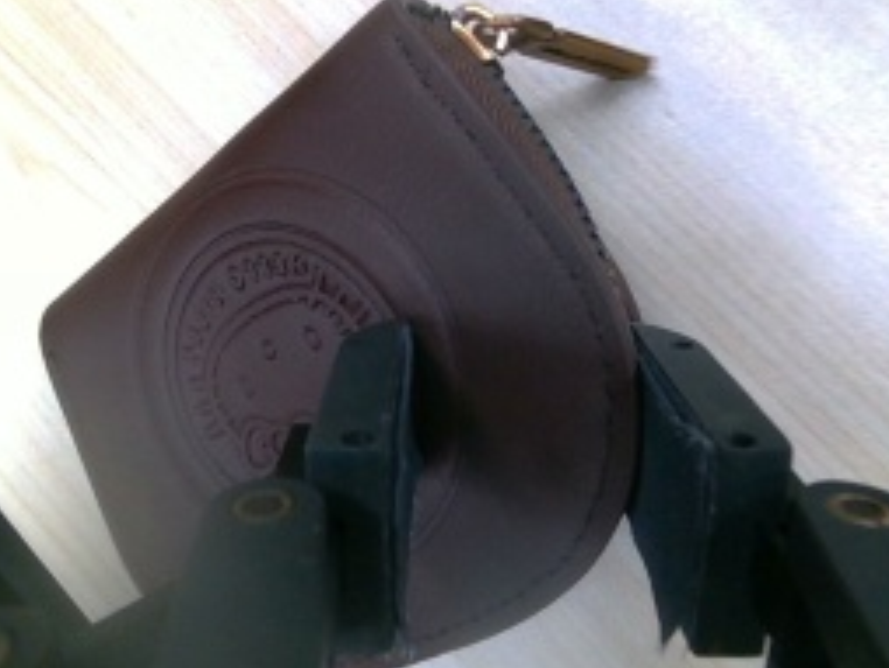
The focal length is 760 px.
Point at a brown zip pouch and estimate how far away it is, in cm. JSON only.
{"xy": [383, 208], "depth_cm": 11.6}
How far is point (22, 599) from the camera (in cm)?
23.3
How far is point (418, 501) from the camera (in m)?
0.108
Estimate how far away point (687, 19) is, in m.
0.125
